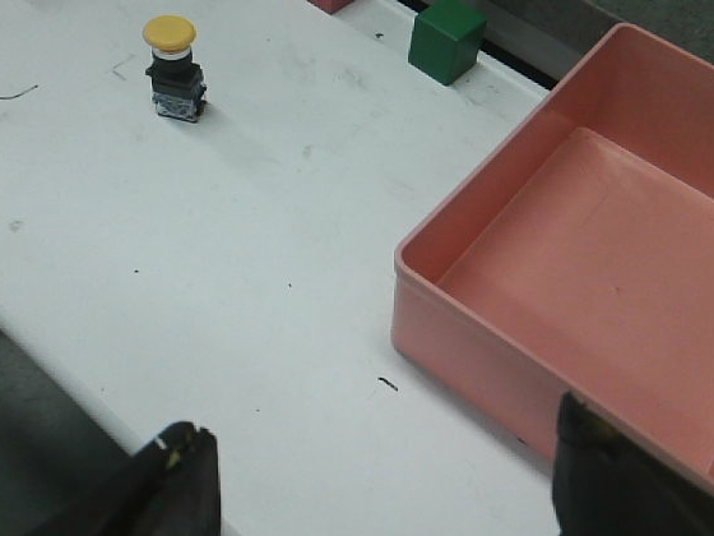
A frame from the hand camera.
Distance of the pink bin at x=601, y=264 from the gripper fingertips? Reply in plain English.
Answer:
0.423 m in a straight line.
